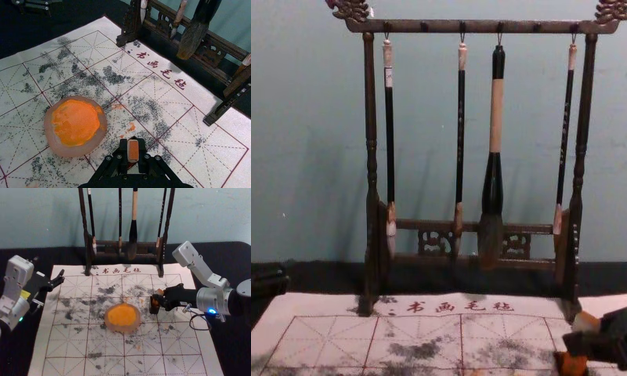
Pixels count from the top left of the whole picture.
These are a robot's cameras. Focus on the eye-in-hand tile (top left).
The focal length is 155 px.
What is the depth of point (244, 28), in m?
0.299
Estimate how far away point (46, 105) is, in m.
0.273
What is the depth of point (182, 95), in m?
0.287
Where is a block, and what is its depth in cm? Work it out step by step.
Pixel: (133, 150)
Endpoints: (133, 139), (133, 162)
Size in the image = 162 - 139 = 23 px
Real size: about 2.0 cm
Depth = focal length * real size / size in the image = 155 * 2.0 / 23 = 13.5 cm
